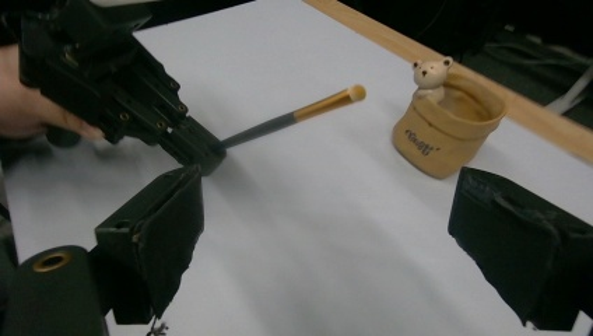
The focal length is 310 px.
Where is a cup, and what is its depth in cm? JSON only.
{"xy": [446, 132], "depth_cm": 26.6}
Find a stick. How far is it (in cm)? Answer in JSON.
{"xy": [291, 121], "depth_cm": 18.0}
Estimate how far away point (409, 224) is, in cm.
27.4
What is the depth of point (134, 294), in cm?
6.5
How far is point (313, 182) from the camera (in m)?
0.30
